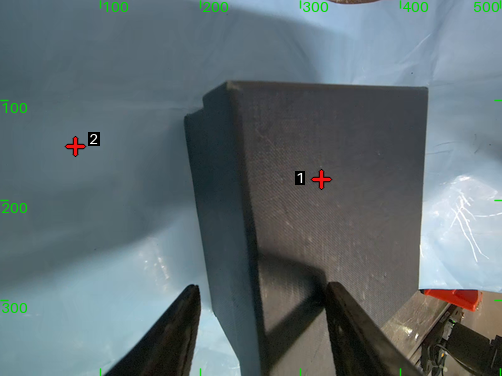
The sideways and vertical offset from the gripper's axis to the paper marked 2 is 9cm left and 6cm up.
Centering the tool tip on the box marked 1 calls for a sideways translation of 2cm right.
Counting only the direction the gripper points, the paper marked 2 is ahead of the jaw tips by 3cm.
